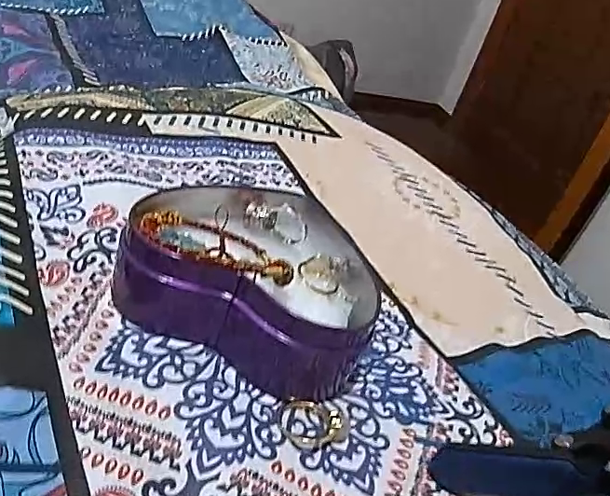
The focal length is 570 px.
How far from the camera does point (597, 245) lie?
122.0 centimetres

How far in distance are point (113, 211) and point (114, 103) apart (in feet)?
0.43

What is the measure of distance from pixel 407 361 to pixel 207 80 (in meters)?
0.48

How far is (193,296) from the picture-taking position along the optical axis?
19.5cm

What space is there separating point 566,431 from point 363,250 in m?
0.14

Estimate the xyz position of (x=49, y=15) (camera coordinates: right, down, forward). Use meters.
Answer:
(-0.292, -0.307, 0.626)

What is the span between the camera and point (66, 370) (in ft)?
0.62

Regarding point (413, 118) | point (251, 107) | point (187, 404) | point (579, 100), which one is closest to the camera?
point (187, 404)

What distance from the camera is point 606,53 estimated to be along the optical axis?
1641mm

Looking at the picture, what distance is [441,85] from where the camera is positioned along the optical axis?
7.575 ft

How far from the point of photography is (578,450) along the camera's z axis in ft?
0.54

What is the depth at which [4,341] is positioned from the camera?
181 millimetres

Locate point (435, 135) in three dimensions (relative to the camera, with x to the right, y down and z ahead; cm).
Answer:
(53.4, -46.5, 226.2)

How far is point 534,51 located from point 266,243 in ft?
6.63

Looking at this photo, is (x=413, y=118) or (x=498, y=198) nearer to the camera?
(x=498, y=198)

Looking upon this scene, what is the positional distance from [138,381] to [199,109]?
0.797 ft

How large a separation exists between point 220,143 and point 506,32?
2.01 metres

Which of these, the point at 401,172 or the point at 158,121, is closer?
the point at 158,121

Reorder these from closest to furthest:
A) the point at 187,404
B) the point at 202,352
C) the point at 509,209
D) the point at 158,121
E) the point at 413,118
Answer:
the point at 187,404 < the point at 202,352 < the point at 158,121 < the point at 509,209 < the point at 413,118

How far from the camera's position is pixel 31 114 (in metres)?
0.31

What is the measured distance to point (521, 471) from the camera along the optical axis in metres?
0.17

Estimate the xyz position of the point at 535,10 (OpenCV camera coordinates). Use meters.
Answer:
(0.871, -0.901, 1.870)

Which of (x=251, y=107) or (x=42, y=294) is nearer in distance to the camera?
(x=42, y=294)
